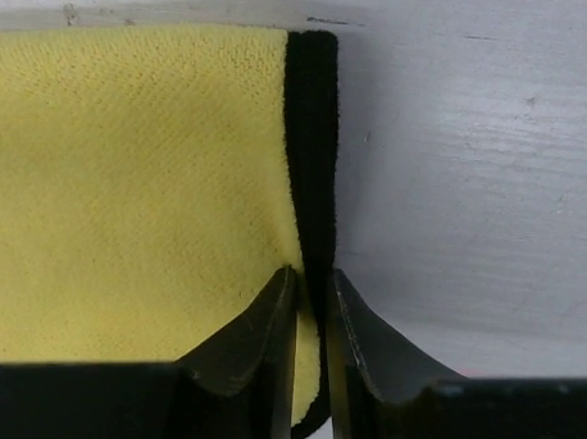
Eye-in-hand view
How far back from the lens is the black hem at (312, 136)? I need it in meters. 0.123
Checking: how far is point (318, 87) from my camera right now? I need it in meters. 0.118
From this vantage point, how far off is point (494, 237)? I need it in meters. 0.136
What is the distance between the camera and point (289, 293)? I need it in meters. 0.124
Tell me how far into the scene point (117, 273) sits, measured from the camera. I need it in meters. 0.156
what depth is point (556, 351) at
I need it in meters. 0.150
